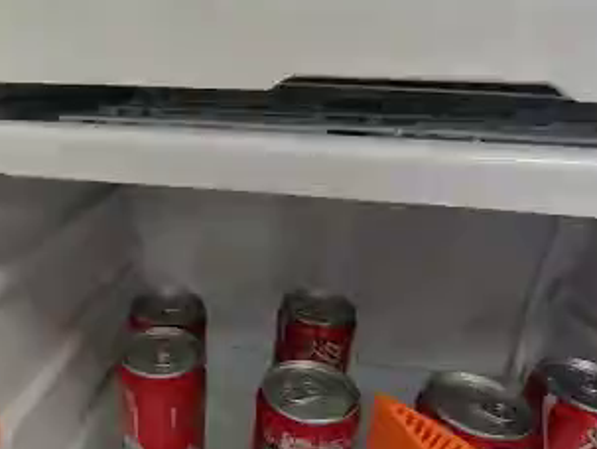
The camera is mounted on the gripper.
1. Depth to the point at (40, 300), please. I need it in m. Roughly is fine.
0.26 metres
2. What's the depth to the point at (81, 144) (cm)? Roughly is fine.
15 centimetres
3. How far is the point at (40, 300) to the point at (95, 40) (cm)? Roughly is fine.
18 centimetres
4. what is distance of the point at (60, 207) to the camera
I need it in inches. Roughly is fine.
11 inches
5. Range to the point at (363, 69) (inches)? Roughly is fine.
6 inches
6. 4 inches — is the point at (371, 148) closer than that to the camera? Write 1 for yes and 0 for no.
0
